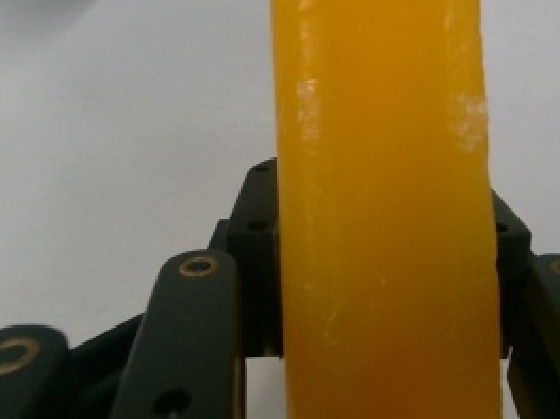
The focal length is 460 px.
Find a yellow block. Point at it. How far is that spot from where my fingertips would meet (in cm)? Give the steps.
Where the fingertips would meet: pixel (369, 216), depth ≈ 11.2 cm
Yellow block: pixel (388, 254), depth ≈ 7.3 cm
Forward = object depth - fingertip depth = 7.3 - 11.2 = -3.9 cm
Right of the fingertips ≈ 0.0 cm
Down from the fingertips ≈ 0.5 cm
Total distance = sqrt(forward^2 + right^2 + down^2) = sqrt((-3.9)^2 + 0.0^2 + 0.5^2) = 3.9 cm
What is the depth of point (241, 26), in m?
0.17
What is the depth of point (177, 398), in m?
0.05
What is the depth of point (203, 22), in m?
0.17
